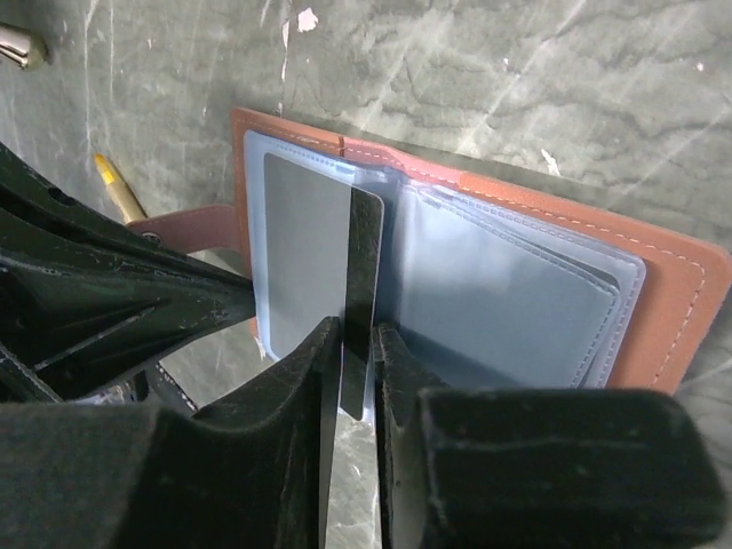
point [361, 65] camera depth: 5 inches
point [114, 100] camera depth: 10 inches
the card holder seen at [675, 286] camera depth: 3 inches
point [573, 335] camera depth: 4 inches
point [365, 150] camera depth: 5 inches
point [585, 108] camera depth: 4 inches
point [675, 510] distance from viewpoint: 1 inch
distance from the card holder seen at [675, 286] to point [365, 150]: 3 inches
